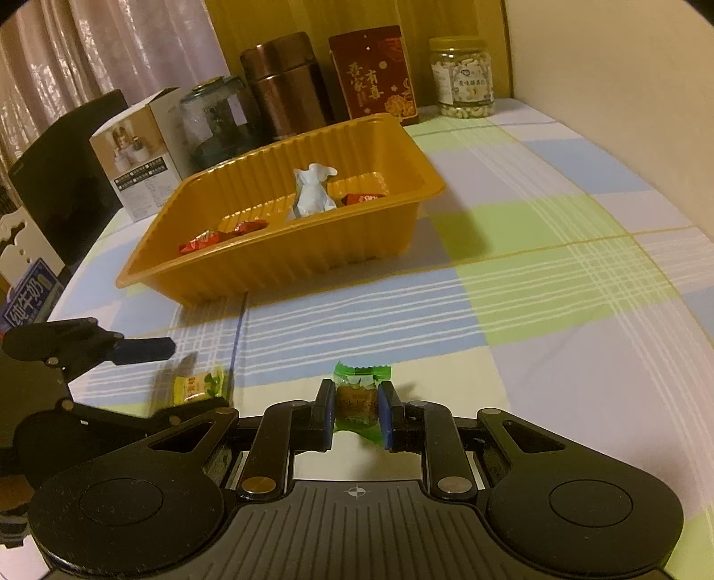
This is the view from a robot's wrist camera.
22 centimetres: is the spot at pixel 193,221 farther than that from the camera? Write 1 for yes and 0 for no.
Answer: 1
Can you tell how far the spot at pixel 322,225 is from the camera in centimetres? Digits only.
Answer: 21.4
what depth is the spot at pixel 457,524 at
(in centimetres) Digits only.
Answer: 4.6
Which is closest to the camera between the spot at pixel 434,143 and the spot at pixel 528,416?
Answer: spot at pixel 528,416
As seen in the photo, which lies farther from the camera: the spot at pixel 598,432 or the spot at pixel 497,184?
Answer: spot at pixel 497,184
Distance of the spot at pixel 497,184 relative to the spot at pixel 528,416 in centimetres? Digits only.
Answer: 24.2
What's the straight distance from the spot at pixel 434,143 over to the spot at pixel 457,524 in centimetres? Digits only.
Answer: 44.6
